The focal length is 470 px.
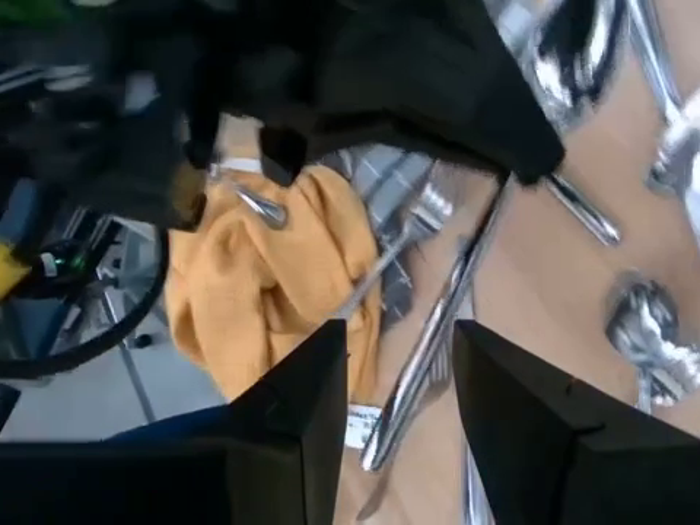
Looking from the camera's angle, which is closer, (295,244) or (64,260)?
(295,244)

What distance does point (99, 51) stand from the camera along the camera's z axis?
0.107 m

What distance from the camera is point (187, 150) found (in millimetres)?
123

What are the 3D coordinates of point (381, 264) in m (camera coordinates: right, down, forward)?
(0.024, 0.002, 0.360)

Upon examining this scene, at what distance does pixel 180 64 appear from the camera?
0.378 ft

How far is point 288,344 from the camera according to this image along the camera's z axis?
38.8cm

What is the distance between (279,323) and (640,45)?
31.0cm

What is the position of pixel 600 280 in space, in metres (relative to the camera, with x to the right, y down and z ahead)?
(0.153, 0.011, 0.287)

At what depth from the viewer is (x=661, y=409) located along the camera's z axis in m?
0.271

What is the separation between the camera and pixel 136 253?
1.989 m

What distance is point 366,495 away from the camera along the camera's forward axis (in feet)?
1.332

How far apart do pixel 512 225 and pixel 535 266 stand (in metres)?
0.031

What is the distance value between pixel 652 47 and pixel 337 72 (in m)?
0.234

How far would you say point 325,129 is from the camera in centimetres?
15.5

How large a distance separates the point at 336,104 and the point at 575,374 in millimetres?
249

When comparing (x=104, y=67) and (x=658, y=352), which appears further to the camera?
(x=658, y=352)

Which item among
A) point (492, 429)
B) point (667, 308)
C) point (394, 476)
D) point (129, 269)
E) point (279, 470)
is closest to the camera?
point (279, 470)

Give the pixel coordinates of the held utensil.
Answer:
(435, 336)
